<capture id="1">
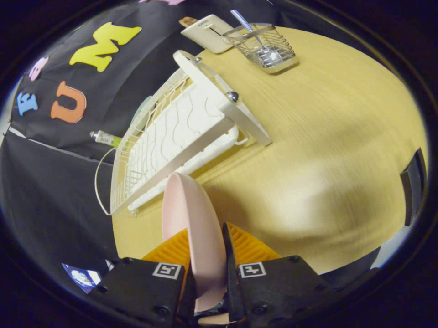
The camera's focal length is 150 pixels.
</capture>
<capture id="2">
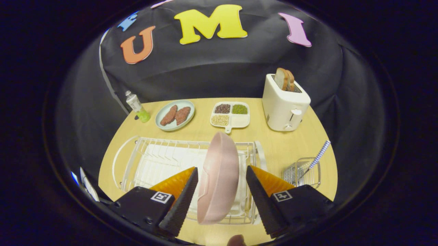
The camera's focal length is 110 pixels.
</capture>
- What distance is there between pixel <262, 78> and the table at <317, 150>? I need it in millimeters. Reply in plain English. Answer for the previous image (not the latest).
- Pixel <262, 78> and the table at <317, 150> are 169 mm apart.
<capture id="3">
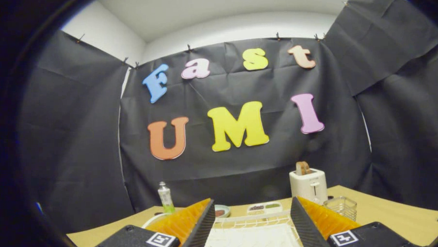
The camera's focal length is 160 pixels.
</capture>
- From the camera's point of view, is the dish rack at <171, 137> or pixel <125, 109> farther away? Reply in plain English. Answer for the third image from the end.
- Of the pair pixel <125, 109> and the dish rack at <171, 137>, the one farther out is pixel <125, 109>.
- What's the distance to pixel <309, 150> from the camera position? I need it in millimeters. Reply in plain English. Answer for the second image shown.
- The distance from the camera to pixel <309, 150> is 300 mm.
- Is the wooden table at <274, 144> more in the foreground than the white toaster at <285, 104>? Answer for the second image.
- No
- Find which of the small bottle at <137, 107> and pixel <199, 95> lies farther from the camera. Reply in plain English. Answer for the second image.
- From the camera's viewpoint, the farther of the small bottle at <137, 107> and pixel <199, 95> is pixel <199, 95>.
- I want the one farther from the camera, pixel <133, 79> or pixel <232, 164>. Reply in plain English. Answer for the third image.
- Comparing how far pixel <133, 79> and pixel <232, 164> are from the camera, the farther is pixel <133, 79>.
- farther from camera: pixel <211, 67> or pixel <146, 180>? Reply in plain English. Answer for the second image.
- Of pixel <211, 67> and pixel <146, 180>, the more distant from the viewpoint is pixel <211, 67>.
